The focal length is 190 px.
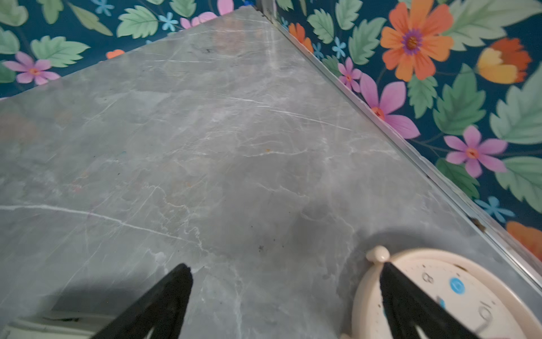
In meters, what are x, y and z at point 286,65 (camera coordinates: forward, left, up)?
(0.330, -0.003, 0.159)

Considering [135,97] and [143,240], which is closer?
[143,240]

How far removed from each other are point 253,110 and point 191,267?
204 mm

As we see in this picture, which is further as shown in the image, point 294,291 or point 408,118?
point 408,118

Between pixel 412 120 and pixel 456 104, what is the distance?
0.060 metres

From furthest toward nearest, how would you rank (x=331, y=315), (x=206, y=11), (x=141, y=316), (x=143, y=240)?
(x=206, y=11)
(x=143, y=240)
(x=331, y=315)
(x=141, y=316)

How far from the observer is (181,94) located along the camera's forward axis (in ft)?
1.024

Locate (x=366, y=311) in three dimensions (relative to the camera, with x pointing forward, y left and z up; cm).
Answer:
(14.4, -6.2, -10.5)

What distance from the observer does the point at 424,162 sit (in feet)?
0.919

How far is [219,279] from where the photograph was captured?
18.8 cm

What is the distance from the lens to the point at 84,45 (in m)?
0.362

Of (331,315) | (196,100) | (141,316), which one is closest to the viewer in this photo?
(141,316)

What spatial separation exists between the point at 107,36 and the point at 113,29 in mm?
17

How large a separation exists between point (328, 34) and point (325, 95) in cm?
13.5

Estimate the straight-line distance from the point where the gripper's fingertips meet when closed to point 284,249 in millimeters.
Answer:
108

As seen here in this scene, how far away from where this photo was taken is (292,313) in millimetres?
173

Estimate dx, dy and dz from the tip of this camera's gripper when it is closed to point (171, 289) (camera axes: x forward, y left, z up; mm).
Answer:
(-16, 46, 2)

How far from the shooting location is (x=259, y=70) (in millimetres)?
327

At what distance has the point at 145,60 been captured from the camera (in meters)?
0.360

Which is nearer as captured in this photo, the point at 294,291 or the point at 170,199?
the point at 294,291

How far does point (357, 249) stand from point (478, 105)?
0.193 metres

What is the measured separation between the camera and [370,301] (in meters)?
0.145

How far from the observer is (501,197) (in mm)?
219

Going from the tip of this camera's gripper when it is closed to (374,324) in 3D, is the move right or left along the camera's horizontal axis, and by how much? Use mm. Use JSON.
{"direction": "right", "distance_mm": 66}

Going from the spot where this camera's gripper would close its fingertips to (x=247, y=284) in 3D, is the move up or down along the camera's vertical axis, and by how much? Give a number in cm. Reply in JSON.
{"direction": "down", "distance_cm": 6.0}

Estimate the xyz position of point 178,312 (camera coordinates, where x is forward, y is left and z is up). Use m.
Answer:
(0.084, 0.047, -0.062)

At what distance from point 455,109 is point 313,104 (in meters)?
0.170
